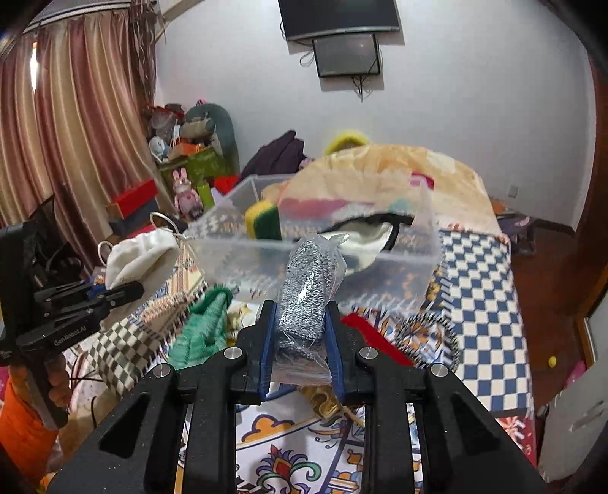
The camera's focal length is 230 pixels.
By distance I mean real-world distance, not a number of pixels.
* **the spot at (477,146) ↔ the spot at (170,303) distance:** 178 centimetres
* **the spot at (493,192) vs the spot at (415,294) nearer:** the spot at (415,294)
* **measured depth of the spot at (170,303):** 27 centimetres
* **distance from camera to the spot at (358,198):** 31 centimetres
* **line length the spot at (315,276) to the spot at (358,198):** 22 centimetres
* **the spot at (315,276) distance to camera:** 13 centimetres
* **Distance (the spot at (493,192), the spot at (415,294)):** 176 centimetres
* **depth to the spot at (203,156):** 152 centimetres
